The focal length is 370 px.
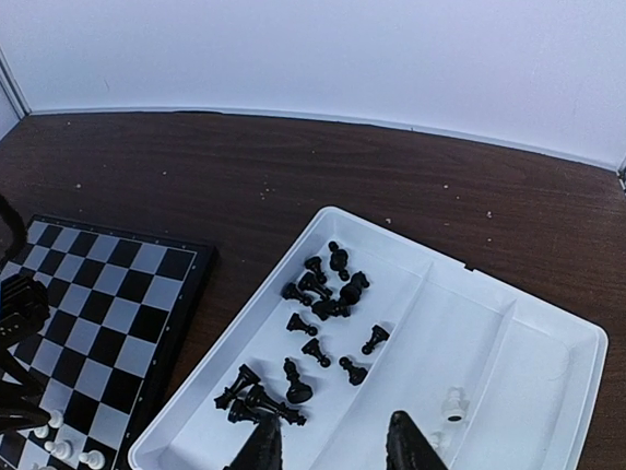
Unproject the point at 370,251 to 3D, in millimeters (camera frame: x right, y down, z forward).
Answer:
(53, 15, 335)

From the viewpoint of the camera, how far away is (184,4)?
42.3cm

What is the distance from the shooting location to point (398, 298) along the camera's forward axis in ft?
1.020

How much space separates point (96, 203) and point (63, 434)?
284 millimetres

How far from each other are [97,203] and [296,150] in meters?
0.263

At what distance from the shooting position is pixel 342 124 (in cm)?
48.2

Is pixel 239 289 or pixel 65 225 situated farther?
pixel 65 225

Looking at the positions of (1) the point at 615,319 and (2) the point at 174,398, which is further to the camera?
(1) the point at 615,319

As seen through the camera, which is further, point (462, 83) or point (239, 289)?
point (462, 83)

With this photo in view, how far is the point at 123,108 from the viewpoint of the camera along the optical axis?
0.577 m

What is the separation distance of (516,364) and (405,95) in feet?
1.173

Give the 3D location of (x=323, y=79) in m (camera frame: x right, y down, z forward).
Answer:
(0.014, -0.211, 0.474)

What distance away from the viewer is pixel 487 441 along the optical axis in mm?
229

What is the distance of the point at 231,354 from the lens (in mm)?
276

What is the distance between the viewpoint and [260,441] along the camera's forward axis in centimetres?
7.6

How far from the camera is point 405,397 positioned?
0.258m

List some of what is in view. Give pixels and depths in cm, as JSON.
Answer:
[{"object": "white tray", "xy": [570, 409], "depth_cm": 21.6}]

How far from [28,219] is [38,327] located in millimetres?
346
